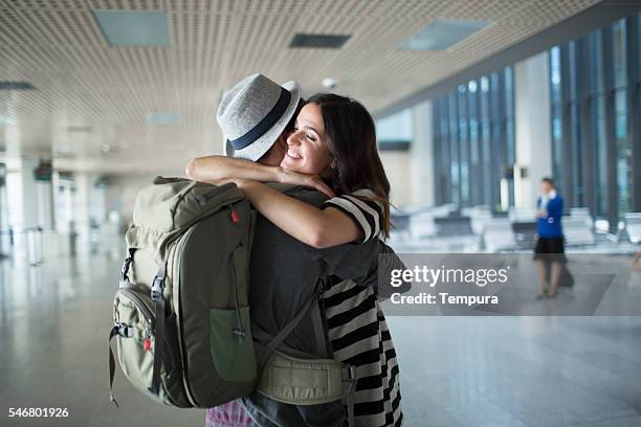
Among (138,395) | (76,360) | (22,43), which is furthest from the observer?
(22,43)

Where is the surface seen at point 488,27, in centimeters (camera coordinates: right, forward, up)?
(172, 584, 191)

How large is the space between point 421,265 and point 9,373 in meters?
4.69

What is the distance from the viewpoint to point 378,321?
126 centimetres

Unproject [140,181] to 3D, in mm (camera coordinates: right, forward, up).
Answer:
(-12303, 39000, 2188)

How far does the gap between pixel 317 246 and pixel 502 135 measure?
20.7 meters

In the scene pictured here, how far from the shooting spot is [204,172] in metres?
1.28

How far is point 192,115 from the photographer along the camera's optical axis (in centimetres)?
1117

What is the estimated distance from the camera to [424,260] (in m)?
8.70

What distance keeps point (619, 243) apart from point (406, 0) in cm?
482

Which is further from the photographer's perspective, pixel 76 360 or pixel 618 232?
pixel 618 232

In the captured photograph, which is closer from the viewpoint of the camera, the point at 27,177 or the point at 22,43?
the point at 22,43

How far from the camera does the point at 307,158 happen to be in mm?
1190

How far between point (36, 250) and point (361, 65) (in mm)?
9114

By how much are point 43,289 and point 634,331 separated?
762 centimetres

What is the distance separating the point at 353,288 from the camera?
1.16m

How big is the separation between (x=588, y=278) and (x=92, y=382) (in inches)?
224

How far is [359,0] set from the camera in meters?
4.93

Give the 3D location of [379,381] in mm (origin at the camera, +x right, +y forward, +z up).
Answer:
(124, 1195, -353)

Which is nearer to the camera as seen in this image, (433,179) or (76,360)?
(76,360)

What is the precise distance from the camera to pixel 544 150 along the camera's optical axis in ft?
53.9

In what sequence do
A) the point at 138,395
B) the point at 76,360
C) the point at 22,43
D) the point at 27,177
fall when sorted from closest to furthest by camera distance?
1. the point at 138,395
2. the point at 76,360
3. the point at 22,43
4. the point at 27,177

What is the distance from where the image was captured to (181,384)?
1.00 metres
